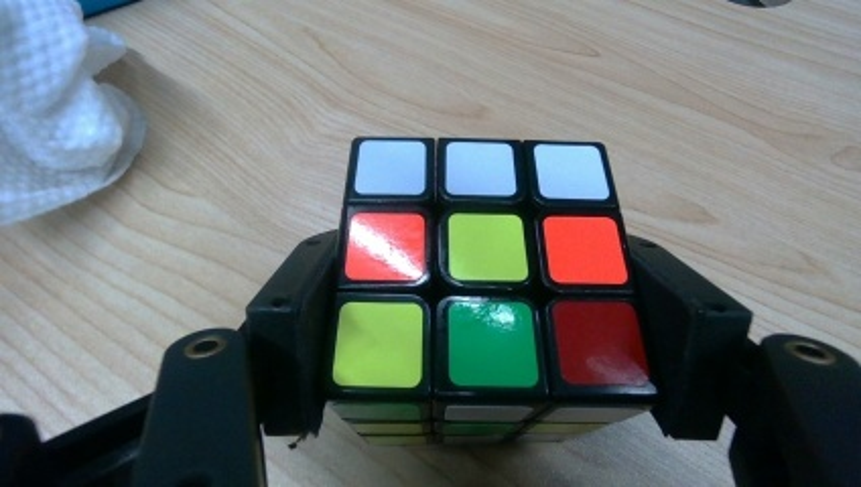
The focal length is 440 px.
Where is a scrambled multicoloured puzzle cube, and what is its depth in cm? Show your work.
Position in the image: (488, 352)
Edges: (338, 291), (634, 291)
Apparent size = 634 - 338 = 296 px
Actual size ~ 4.8 cm
Depth = focal length * actual size / apparent size = 440 * 4.8 / 296 = 7.1 cm
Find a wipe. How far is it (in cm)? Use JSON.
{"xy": [74, 126], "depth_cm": 13.4}
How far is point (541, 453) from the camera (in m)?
0.12
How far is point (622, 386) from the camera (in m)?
0.07
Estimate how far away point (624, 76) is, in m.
0.19
